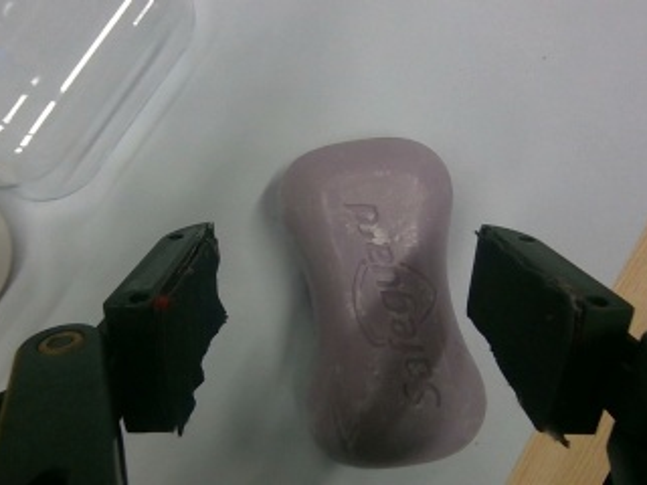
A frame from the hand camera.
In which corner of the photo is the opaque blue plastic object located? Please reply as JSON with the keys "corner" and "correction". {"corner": "upper left", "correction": "The plastic object is clear and transparent, not opaque blue."}
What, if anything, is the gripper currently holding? Nothing; its jaws are open.
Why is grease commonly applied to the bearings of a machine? Grease reduces friction and wear between the moving parts of the bearings.
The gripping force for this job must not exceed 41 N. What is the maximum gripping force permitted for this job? The maximum permitted gripping force is 41 N.
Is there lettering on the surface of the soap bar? Yes, there is lettering.
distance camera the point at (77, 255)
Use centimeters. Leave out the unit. 14.4
